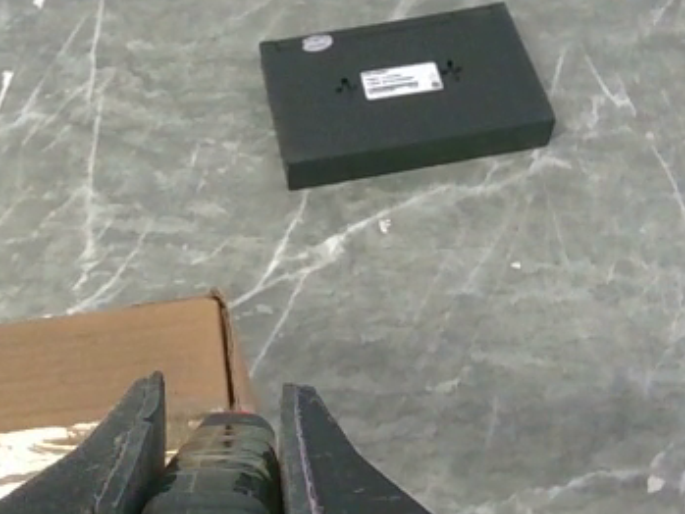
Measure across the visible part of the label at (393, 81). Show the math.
True size ≈ 4.6 cm
Edge pixels: (362, 87), (437, 75)
Apparent size = √((437 − 362)² + (87 − 75)²) = 76 px
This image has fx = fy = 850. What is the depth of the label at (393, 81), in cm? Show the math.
Distance = focal length × true size / apparent size = 850 × 4.6 / 76 = 51.4 cm
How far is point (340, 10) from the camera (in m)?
0.577
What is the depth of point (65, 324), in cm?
26.1
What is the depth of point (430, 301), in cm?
46.5
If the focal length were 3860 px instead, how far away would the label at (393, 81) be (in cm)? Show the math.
Distance = focal length × true size / apparent size = 3860 × 4.6 / 76 = 233.6 cm
